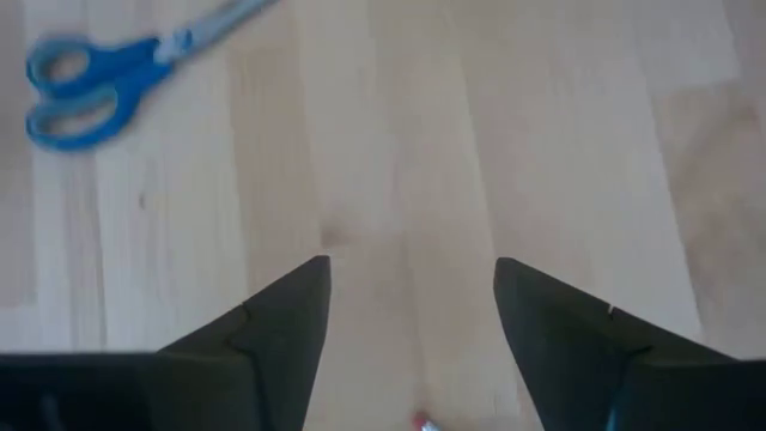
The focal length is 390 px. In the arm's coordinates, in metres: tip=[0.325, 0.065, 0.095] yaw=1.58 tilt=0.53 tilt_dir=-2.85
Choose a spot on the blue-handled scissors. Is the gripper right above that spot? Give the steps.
Blue-handled scissors: pixel (128, 67)
Spot straight below the gripper: (431, 275)
Offset right in the image ≈ -0.188 m
Offset up in the image ≈ 0.129 m
Image right, in the arm's axes = (cos(yaw), sin(yaw)) = (cos(1.58), sin(1.58)) = (-0.009, 1.000)
Image up, in the arm's axes = (-sin(yaw), cos(yaw)) = (-1.000, -0.009)
Move = offset right × image right + offset up × image up = -0.188 × (-0.009, 1.000) + 0.129 × (-1.000, -0.009) = (-0.127, -0.189) m
New position = tip + move = (0.325, 0.065) + (-0.127, -0.189) = (0.198, -0.124) m
Length of the move = √((-0.127)² + (-0.189)²) = 0.228 m
Lined up (within 0.02 m)? 0.228 ≥ 0.02, so no
